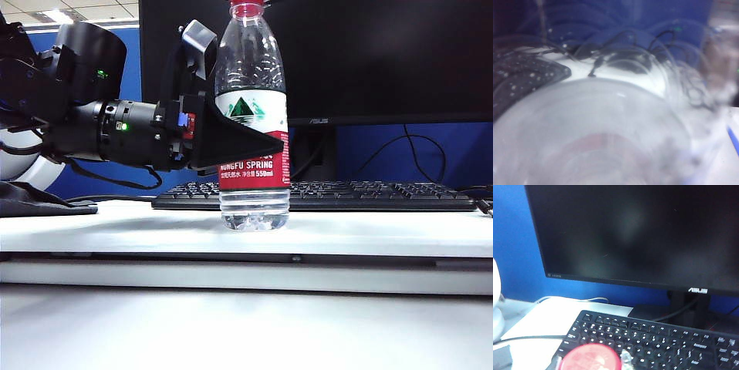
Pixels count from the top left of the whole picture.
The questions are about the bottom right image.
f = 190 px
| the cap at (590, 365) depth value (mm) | 90 |
